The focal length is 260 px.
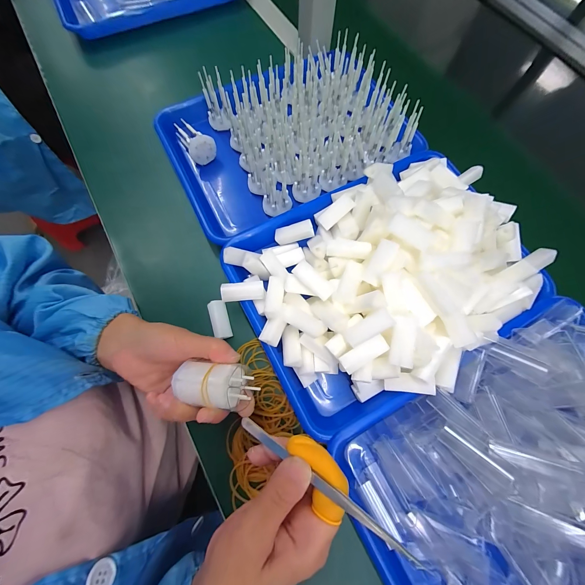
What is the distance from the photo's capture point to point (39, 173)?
75.6 cm

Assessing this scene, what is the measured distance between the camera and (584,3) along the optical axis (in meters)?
0.771

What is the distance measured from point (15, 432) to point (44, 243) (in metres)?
0.228

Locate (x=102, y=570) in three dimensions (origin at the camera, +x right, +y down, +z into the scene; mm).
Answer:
(-138, 203, 190)

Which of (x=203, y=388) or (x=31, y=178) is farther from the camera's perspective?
(x=31, y=178)

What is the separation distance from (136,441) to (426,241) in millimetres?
353

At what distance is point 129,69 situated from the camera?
0.479 metres

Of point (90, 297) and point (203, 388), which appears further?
point (90, 297)

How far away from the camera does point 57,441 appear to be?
0.202 metres

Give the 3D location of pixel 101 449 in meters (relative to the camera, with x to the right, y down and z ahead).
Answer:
(-0.164, 0.135, 0.224)

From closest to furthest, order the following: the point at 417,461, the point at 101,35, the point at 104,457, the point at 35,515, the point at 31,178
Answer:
the point at 35,515 → the point at 104,457 → the point at 417,461 → the point at 101,35 → the point at 31,178

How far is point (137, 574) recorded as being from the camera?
0.215 meters

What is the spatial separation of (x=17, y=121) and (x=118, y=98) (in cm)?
34.4

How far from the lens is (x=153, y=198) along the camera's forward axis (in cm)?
72.4

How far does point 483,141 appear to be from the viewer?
99.9 cm

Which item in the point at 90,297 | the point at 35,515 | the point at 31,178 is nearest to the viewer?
the point at 35,515

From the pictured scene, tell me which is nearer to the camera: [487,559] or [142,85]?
[487,559]

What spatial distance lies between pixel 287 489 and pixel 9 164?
1026mm

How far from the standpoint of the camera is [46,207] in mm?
868

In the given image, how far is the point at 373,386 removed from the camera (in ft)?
0.905

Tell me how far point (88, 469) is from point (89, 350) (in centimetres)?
10.3

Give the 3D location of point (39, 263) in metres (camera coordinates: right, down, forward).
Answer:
(-0.299, -0.035, 0.308)

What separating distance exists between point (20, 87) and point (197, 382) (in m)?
0.923
